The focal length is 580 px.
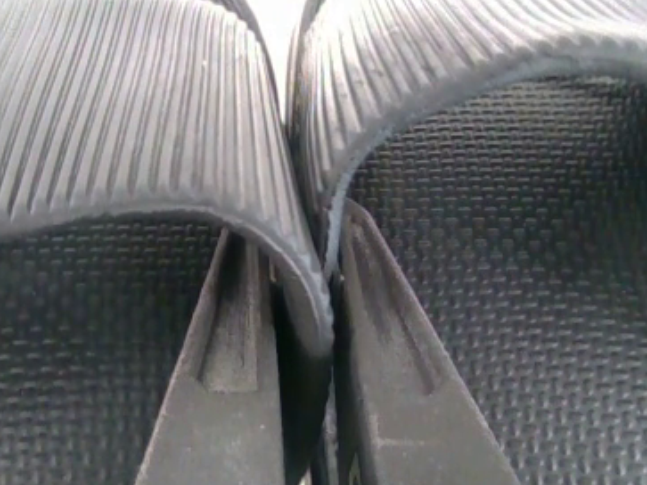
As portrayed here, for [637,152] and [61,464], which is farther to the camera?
[637,152]

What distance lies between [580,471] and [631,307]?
3.1 cm

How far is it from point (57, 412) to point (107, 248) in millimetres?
30

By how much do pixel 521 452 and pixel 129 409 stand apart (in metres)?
0.063

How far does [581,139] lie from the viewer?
0.396 ft

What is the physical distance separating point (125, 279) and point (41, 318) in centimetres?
1.5

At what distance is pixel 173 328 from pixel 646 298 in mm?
83

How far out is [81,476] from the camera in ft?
0.279

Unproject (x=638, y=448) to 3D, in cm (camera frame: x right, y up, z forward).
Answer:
(5.0, -3.3, 9.9)

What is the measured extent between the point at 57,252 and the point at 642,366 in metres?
0.104

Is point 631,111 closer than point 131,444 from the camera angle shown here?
No

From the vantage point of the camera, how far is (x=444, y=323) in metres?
0.105

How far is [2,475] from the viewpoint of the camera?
83 millimetres

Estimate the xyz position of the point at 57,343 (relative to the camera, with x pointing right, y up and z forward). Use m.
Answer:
(-0.045, -0.017, 0.093)

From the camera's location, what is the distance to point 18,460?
8.4 centimetres

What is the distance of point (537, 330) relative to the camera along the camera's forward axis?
0.106 metres

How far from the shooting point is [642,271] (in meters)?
0.112

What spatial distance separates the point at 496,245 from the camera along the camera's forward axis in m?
0.111

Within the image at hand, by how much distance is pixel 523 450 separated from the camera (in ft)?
0.319

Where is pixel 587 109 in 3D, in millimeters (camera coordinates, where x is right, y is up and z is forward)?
(52, 27, 124)
